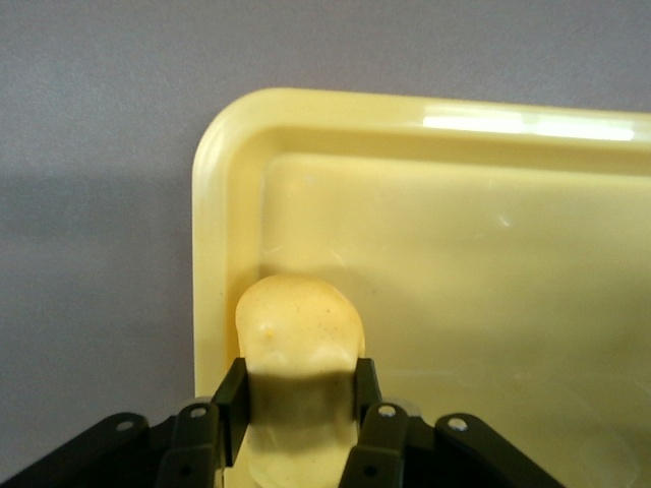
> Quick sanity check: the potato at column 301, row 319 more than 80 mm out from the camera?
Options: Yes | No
Yes
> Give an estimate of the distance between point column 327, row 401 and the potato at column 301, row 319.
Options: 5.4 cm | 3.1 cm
3.1 cm
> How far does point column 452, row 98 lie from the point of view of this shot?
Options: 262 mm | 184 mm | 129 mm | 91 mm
184 mm
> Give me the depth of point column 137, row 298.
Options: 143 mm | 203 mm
203 mm
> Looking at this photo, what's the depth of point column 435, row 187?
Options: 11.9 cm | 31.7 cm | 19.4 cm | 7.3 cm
19.4 cm
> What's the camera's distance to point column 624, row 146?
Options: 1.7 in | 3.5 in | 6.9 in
6.9 in
